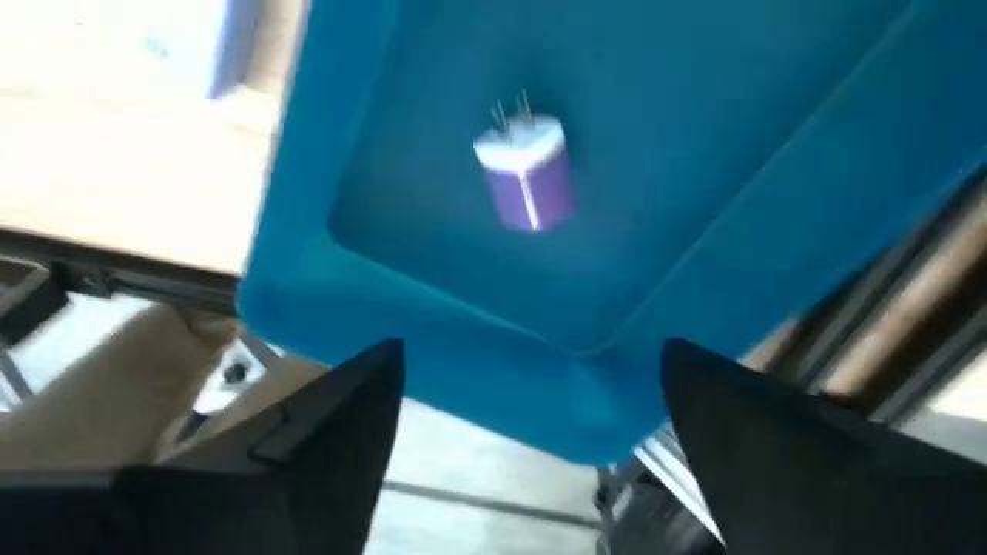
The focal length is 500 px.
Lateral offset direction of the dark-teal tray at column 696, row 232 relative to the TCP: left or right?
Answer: right
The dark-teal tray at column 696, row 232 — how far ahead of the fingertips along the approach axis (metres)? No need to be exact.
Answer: 0.13 meters
